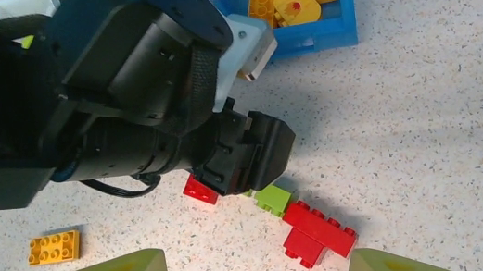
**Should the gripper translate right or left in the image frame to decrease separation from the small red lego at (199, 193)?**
Left

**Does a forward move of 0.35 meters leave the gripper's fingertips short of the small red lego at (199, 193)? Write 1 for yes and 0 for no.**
0

